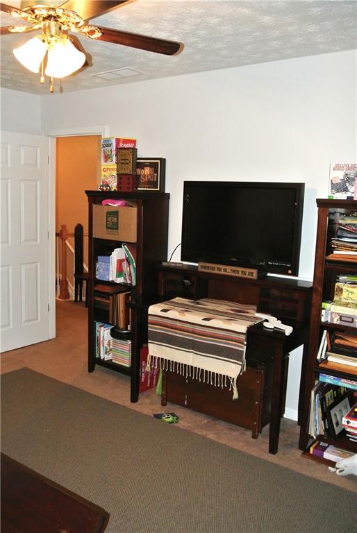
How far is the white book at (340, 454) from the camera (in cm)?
283.2
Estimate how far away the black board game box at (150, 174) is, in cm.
384.2
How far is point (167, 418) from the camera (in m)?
3.297
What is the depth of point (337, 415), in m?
2.896
